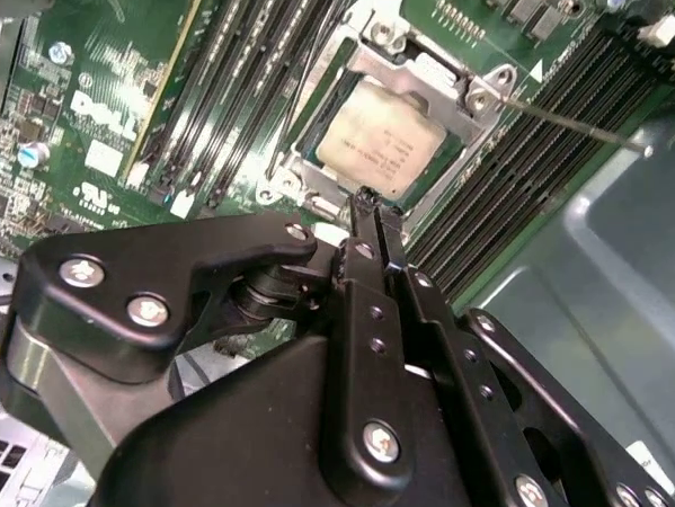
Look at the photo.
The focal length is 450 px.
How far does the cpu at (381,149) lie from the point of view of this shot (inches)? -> About 7.1 inches from the camera.
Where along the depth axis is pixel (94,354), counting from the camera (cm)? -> About 6.5 centimeters from the camera.
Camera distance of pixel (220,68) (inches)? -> I'd estimate 6.6 inches.
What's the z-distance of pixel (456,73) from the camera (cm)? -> Its depth is about 16.9 centimeters.
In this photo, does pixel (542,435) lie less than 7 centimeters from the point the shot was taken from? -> No
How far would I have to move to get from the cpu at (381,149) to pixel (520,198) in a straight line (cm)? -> About 7.0 centimeters apart.
